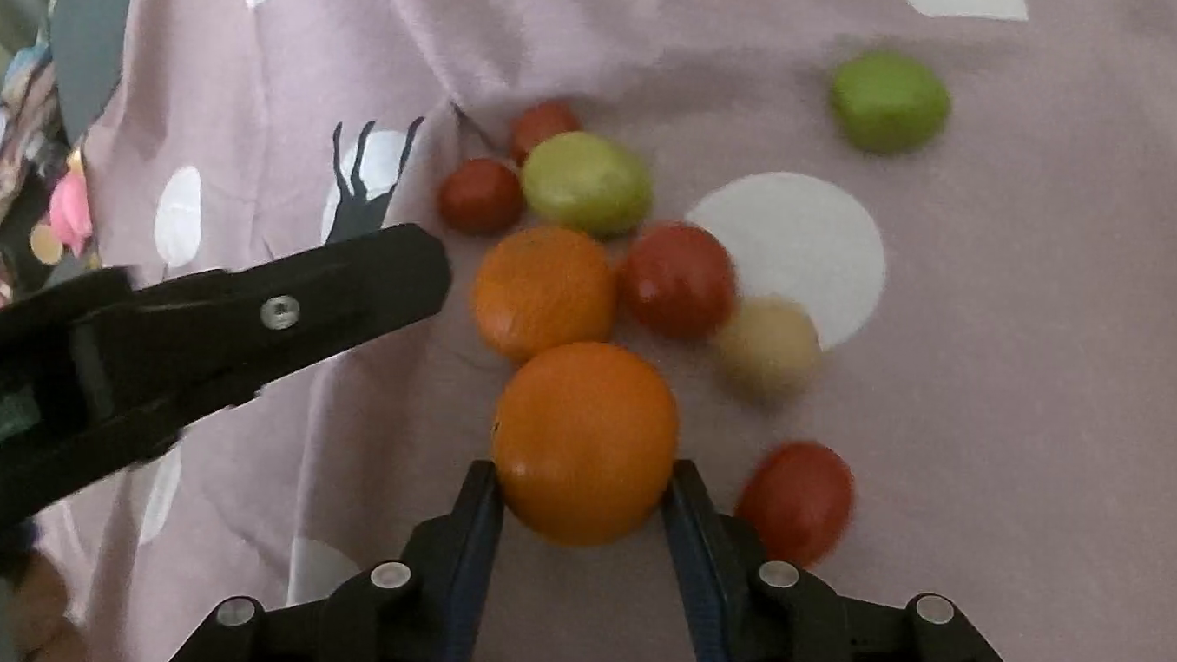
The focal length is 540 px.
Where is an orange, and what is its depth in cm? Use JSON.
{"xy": [584, 440], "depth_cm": 10.2}
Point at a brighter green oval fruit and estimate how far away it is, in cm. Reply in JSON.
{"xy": [584, 181], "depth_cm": 15.8}
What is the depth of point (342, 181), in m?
0.227
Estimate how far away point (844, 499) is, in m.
0.104
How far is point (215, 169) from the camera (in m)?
0.264
